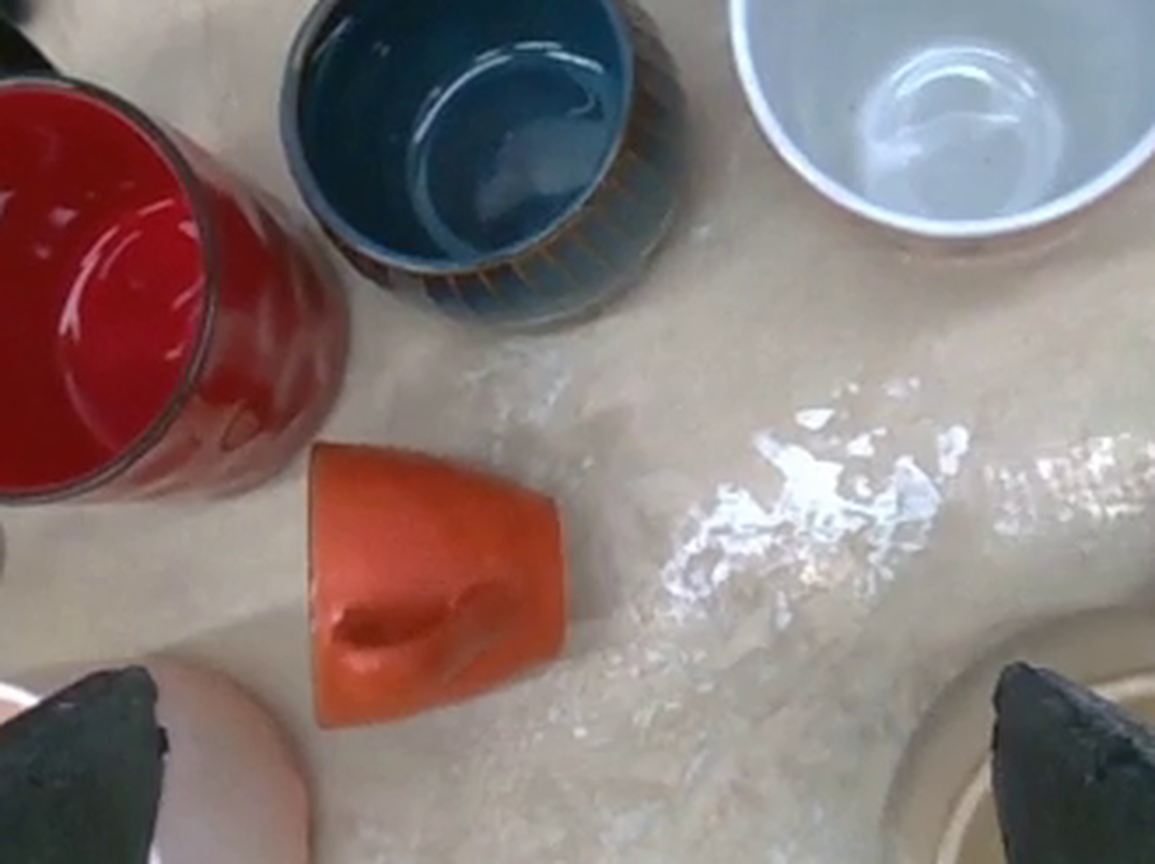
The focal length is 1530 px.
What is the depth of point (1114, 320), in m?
0.347
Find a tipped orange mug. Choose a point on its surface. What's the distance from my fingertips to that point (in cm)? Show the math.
Where the fingertips would meet: at (565, 783), depth ≈ 14.8 cm
Tipped orange mug: at (435, 578), depth ≈ 29.5 cm
Ahead = object depth − fingertip depth = 29.5 − 14.8 = 14.7 cm
Right of the fingertips ≈ -2.7 cm
Down from the fingertips ≈ -1.4 cm
Straight-line distance = √(ahead² + right² + down²) = √(14.7² + (-2.7)² + (-1.4)²) = 15.0 cm
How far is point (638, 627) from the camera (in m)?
0.368
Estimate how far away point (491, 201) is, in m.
0.376
